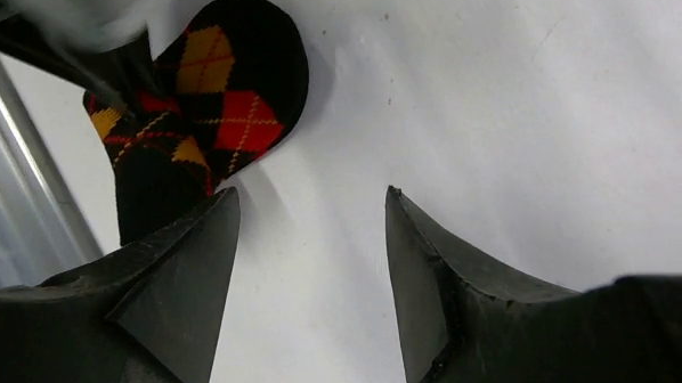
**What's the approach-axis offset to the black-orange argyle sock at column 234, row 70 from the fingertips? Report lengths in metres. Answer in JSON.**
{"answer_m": 0.091}

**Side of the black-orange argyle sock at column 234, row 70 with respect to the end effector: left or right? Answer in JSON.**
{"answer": "left"}

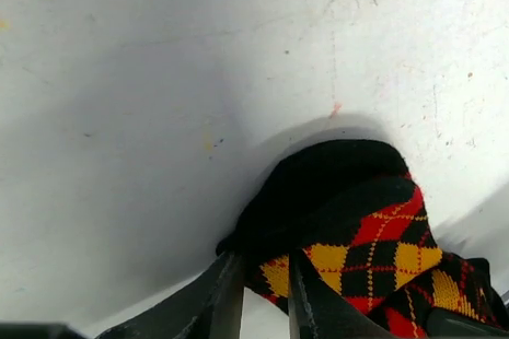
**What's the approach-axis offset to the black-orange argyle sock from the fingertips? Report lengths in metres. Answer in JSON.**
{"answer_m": 0.018}

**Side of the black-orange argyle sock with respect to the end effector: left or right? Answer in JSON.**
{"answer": "right"}

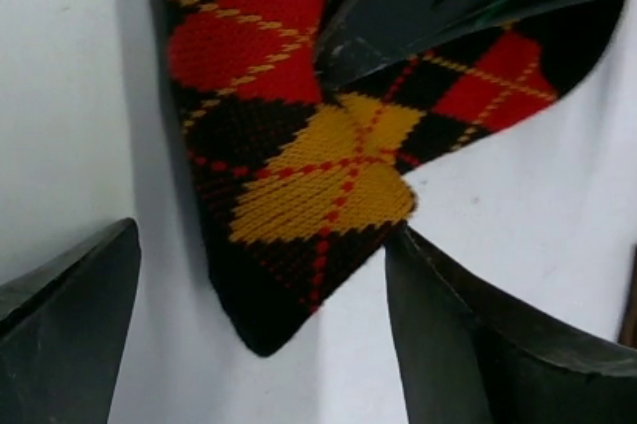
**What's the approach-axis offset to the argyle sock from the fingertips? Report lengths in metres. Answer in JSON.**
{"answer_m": 0.006}

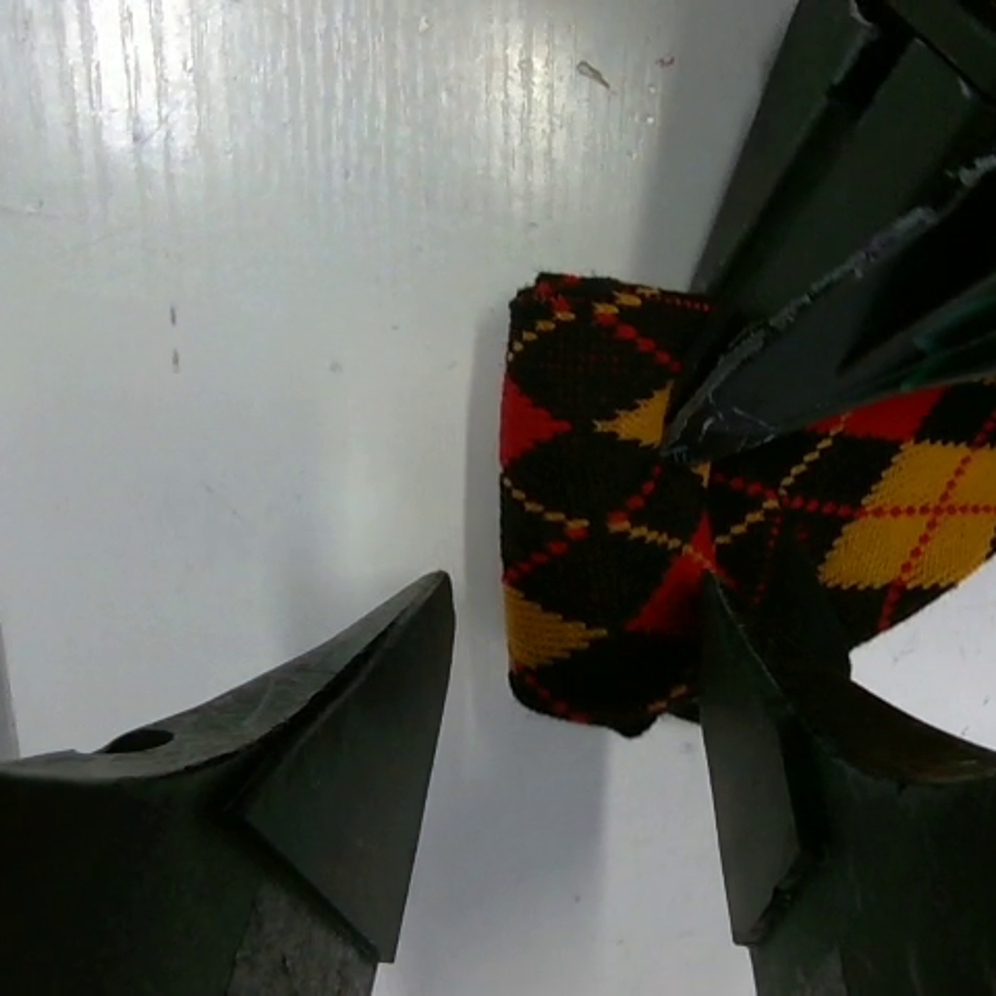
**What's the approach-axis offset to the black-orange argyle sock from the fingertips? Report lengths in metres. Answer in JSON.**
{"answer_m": 0.036}

